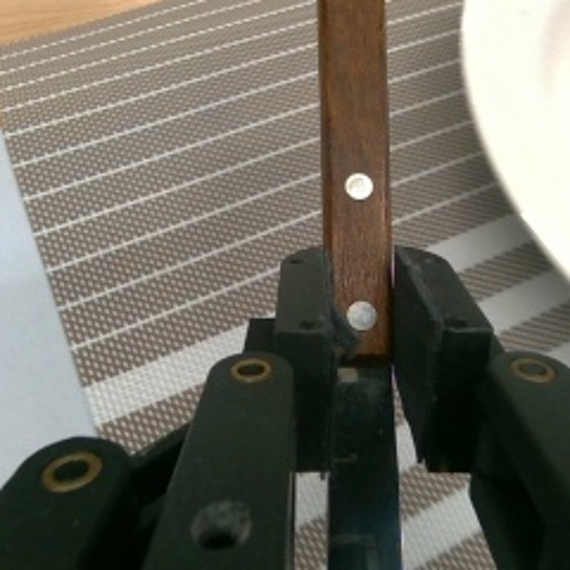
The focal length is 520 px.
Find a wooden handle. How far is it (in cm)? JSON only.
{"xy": [359, 112], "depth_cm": 10.3}
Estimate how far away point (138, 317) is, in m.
0.153
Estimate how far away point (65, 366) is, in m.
0.145
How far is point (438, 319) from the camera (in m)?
0.077
